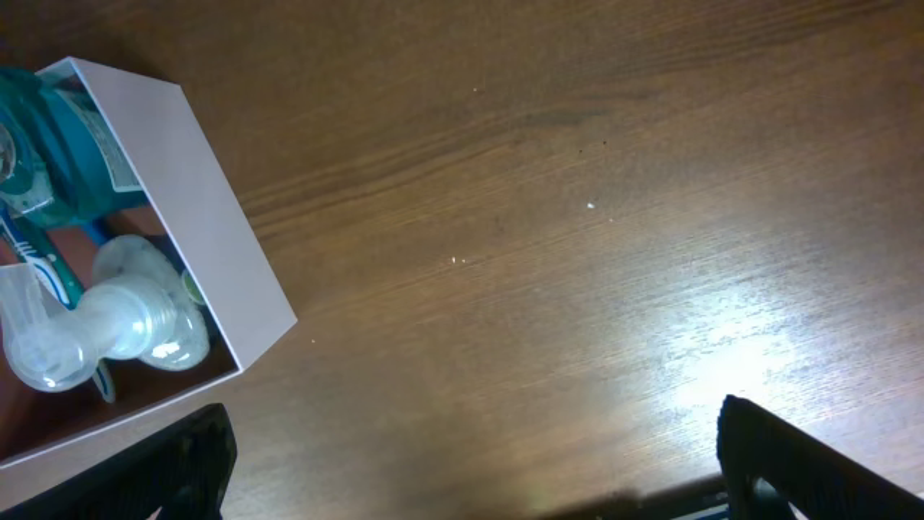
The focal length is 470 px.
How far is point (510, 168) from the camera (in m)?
0.339
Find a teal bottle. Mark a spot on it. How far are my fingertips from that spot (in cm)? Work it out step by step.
Where the fingertips would meet: at (456, 430), depth ≈ 9.5 cm
Teal bottle: at (68, 182), depth ≈ 22.7 cm
Ahead = object depth - fingertip depth = 22.7 - 9.5 = 13.2 cm
Right of the fingertips ≈ -19.0 cm
Down from the fingertips ≈ -7.2 cm
Total distance = √(ahead² + right² + down²) = √(13.2² + (-19.0)² + (-7.2)²) = 24.2 cm
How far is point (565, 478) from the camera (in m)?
0.388
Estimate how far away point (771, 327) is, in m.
0.359
